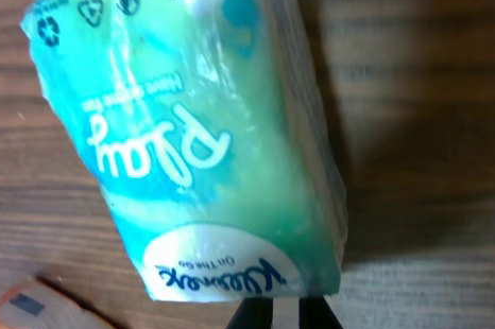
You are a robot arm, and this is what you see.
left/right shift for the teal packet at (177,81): left by 1.9 cm
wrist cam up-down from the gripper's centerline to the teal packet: up by 6.2 cm
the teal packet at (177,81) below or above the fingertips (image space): above
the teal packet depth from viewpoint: 5.7 cm
